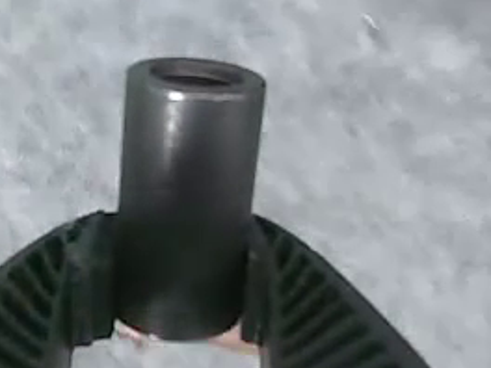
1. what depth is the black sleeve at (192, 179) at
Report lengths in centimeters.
11.7 centimeters
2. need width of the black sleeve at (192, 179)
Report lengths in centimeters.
1.9 centimeters
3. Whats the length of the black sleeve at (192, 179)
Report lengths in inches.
1.7 inches
